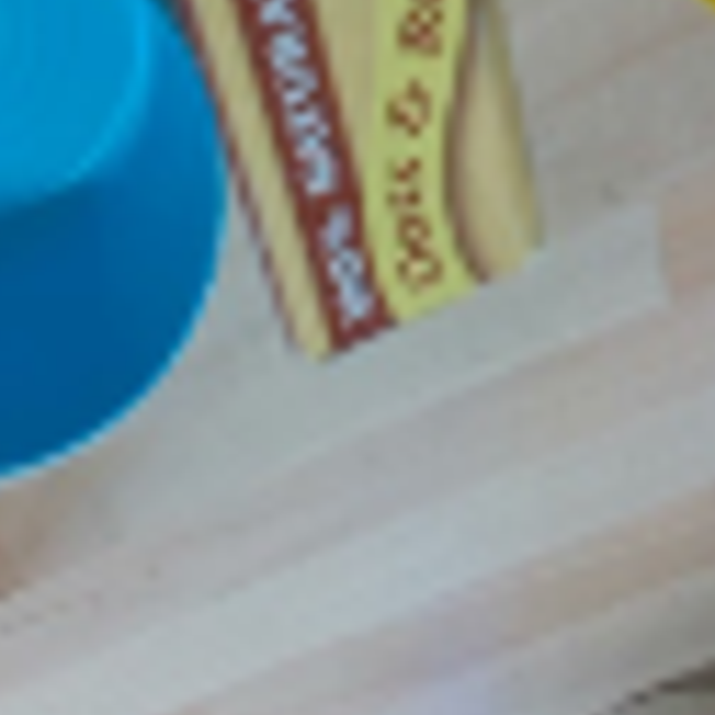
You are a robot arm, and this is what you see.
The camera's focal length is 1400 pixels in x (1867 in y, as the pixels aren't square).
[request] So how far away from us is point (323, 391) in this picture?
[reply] 400 millimeters
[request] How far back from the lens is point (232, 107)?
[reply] 165 millimeters
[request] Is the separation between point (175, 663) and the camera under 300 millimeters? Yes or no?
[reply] no
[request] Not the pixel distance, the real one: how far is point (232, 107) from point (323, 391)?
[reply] 237 millimeters
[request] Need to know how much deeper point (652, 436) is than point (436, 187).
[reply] 263 millimeters
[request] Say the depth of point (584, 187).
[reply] 370 millimeters
